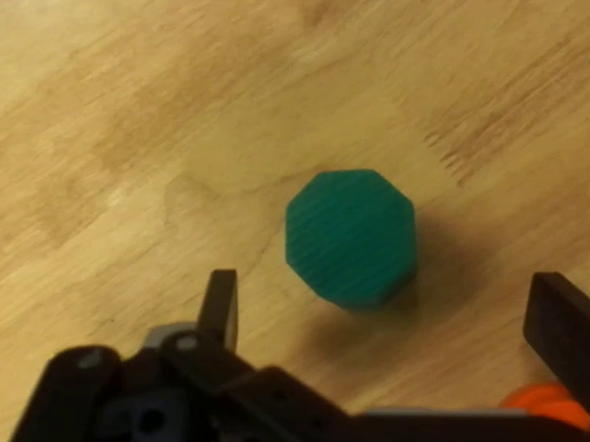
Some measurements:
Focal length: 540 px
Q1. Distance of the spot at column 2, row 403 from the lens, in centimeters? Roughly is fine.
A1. roughly 21 cm

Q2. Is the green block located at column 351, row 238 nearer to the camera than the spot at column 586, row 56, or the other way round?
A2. the green block located at column 351, row 238

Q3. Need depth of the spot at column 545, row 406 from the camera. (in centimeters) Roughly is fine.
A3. roughly 14 cm

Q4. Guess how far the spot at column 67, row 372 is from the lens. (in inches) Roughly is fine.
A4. roughly 4 in

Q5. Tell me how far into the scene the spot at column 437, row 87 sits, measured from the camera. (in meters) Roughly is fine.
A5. roughly 0.20 m

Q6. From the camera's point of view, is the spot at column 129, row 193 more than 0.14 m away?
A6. yes

